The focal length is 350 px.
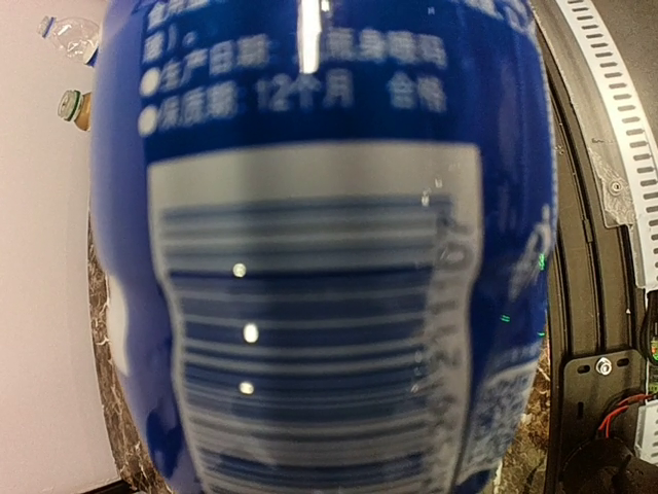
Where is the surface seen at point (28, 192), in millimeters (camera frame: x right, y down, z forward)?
(-551, -104, 501)

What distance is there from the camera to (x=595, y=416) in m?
0.199

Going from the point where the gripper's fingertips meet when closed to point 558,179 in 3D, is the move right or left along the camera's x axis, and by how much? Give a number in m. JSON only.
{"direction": "right", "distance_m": 0.187}

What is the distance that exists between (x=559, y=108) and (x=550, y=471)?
305 mm

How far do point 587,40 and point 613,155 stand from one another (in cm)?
11.2

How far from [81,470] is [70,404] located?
13.9cm

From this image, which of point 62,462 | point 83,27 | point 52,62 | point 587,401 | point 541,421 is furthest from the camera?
point 52,62

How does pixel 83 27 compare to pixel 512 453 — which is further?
pixel 83 27

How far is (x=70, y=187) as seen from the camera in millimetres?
585

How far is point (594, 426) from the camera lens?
198mm

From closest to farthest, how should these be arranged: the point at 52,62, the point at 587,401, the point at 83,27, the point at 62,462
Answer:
the point at 587,401 < the point at 83,27 < the point at 62,462 < the point at 52,62

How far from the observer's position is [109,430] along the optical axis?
1.737ft

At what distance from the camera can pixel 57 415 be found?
0.478 m

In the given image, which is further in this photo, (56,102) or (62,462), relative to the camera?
(56,102)

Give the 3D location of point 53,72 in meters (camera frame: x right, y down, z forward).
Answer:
(-0.578, -0.380, 0.546)

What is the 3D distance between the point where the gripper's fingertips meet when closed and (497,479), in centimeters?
25.6

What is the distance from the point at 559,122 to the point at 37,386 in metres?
0.824

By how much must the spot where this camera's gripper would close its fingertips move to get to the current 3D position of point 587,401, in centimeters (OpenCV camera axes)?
(20.9, 6.8, 11.3)

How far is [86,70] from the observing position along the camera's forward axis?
0.622 m

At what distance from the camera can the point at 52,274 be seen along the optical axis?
0.534m

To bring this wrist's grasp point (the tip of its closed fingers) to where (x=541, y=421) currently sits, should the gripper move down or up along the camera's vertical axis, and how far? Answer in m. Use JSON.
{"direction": "down", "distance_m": 0.088}

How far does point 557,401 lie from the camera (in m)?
0.220

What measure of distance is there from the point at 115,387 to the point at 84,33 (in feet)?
1.847

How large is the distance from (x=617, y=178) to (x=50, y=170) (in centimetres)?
84.8

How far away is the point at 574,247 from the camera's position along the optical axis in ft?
0.740

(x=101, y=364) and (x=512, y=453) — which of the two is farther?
(x=101, y=364)

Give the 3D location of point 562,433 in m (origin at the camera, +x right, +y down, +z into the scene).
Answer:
(0.196, 0.150, 0.211)
